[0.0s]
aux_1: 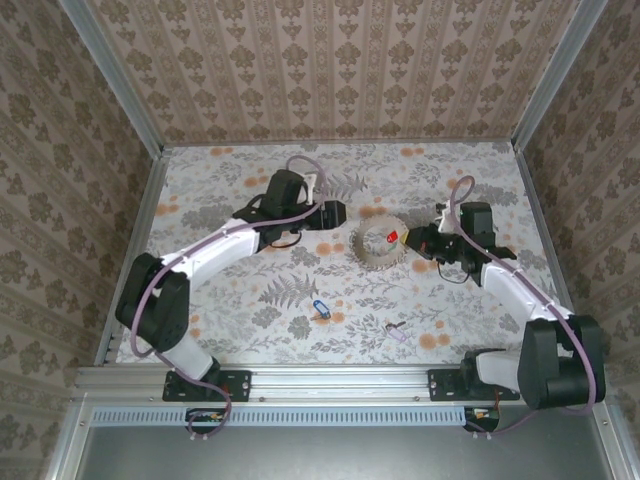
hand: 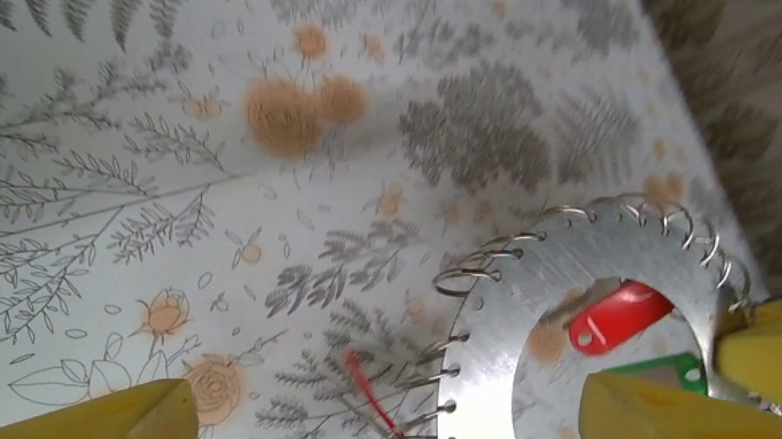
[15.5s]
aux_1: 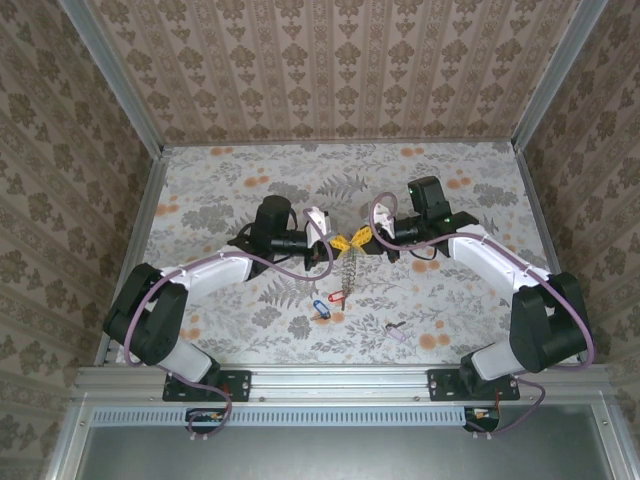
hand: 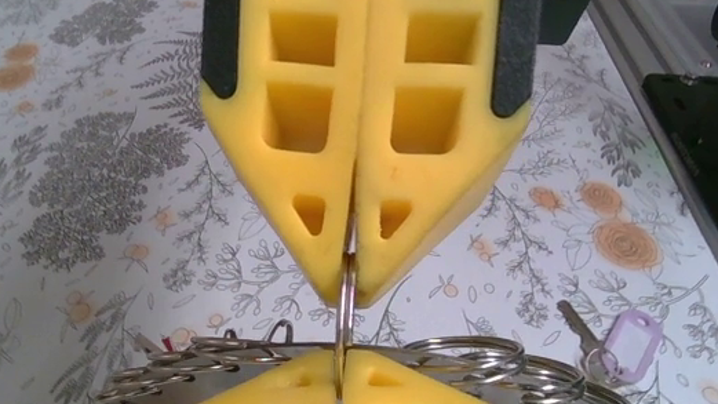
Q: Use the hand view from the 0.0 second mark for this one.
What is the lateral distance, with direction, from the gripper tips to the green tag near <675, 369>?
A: Roughly 0.120 m to the right.
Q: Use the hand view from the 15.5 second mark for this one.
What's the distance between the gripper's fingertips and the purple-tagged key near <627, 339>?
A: Estimated at 0.254 m.
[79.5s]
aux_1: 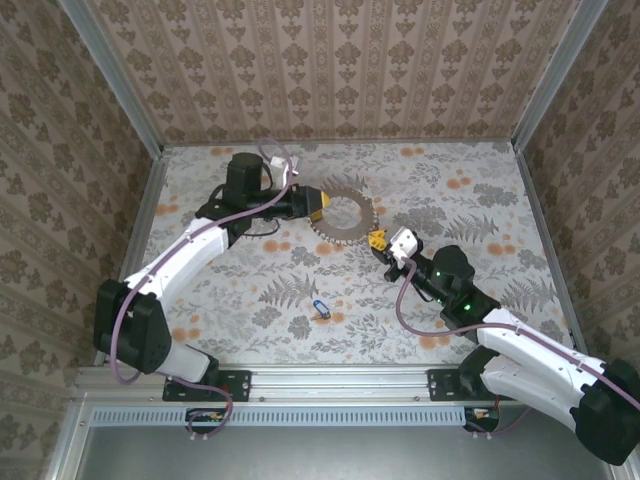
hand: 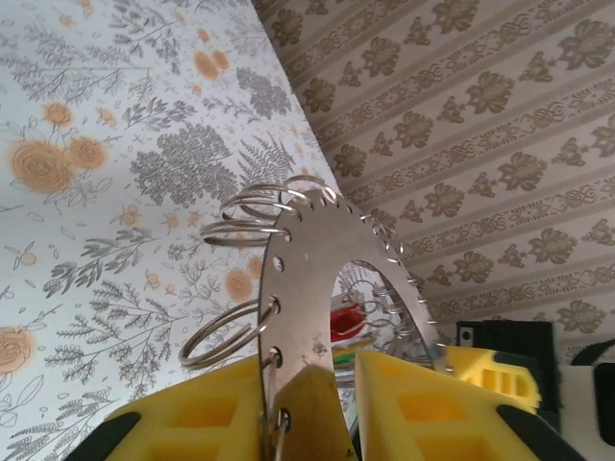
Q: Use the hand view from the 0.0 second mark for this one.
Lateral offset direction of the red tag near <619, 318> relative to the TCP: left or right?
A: right
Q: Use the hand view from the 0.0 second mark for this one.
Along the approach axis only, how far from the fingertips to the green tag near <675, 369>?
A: 0.093 m forward.
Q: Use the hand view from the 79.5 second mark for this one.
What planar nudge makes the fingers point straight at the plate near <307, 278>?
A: That's 0.003 m to the left and 0.014 m up.
